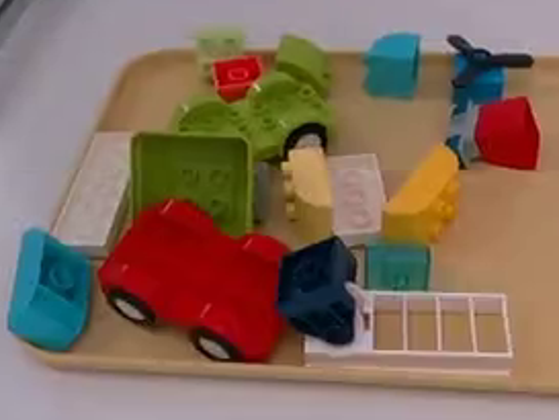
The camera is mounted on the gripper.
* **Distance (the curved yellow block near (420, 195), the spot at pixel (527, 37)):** 22.8 cm
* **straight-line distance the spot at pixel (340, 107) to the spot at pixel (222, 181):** 13.2 cm
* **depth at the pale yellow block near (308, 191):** 42.7 cm
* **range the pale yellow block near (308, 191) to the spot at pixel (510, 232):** 11.5 cm
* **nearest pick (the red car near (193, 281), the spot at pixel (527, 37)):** the red car near (193, 281)
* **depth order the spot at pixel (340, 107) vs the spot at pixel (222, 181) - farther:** the spot at pixel (340, 107)
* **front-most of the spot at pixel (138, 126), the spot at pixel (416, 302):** the spot at pixel (416, 302)
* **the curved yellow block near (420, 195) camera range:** 41.9 cm
